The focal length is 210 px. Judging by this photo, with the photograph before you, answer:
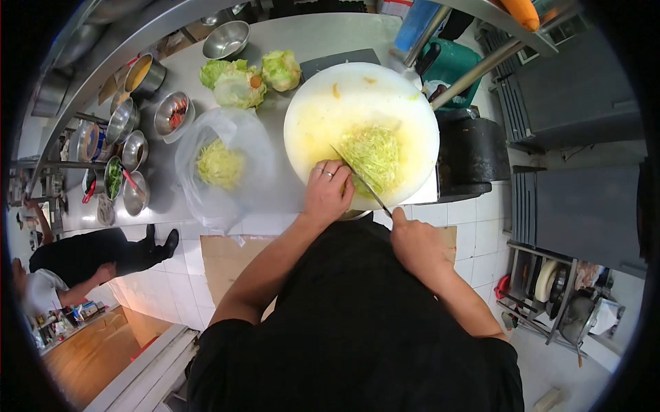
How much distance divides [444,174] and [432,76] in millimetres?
428

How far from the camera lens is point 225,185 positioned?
0.540m

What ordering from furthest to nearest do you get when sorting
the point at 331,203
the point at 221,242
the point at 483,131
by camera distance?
the point at 221,242 > the point at 483,131 > the point at 331,203

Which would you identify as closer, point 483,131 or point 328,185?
point 328,185

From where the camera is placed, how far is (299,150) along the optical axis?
44.9cm

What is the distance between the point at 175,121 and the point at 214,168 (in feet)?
0.793

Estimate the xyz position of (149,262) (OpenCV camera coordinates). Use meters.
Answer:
(-1.399, 0.397, 1.145)

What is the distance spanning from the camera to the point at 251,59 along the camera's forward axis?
53.0 centimetres

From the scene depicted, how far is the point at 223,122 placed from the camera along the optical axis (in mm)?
405

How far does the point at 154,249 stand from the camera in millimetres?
1214

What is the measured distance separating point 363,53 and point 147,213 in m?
0.867

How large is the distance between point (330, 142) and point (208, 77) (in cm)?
41.8

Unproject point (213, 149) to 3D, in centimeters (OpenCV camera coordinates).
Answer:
(-33.2, -17.5, 51.8)

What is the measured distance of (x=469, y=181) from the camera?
592 millimetres

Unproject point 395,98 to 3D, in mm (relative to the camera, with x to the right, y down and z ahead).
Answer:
(153, -268, 434)

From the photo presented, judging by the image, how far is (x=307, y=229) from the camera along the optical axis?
409mm

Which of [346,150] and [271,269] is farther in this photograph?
[346,150]

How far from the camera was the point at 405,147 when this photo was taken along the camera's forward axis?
0.444 meters

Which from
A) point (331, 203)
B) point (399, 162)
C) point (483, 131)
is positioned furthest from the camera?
point (483, 131)

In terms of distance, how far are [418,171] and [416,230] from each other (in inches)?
6.99

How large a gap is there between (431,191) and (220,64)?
72.1 centimetres

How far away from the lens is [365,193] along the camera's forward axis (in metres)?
0.445
